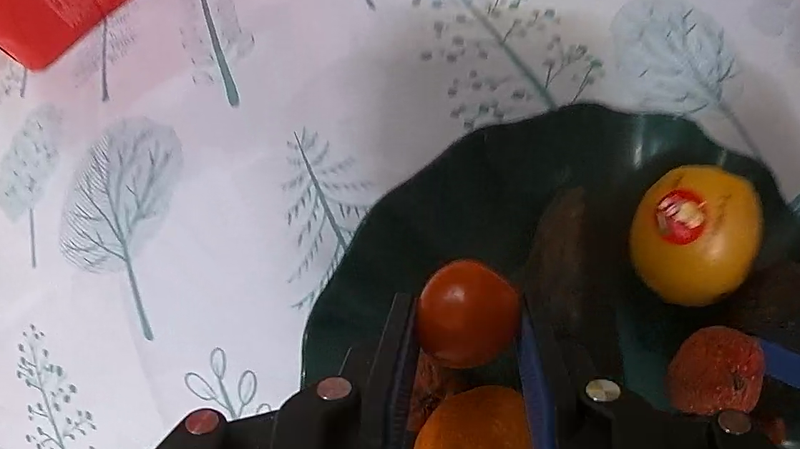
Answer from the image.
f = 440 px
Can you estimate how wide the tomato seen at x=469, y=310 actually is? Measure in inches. Something like 1.0 in.
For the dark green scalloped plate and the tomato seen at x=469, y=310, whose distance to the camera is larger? My answer is the dark green scalloped plate.
